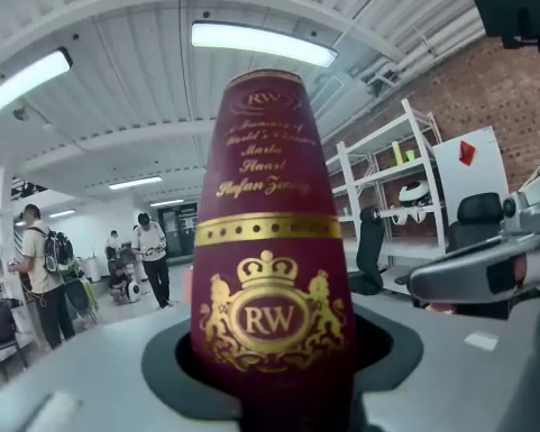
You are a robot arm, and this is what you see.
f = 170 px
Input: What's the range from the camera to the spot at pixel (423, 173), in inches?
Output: Roughly 57.5 inches.
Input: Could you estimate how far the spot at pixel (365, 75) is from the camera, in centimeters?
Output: 142.1 centimeters.
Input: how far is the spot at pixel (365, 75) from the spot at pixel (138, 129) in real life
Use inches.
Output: My estimate is 121.7 inches.
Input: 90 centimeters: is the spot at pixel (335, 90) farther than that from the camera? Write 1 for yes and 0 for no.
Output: 1
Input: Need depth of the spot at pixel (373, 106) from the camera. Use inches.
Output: Maybe 70.7 inches.
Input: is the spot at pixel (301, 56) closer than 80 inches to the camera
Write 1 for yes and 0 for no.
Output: 1
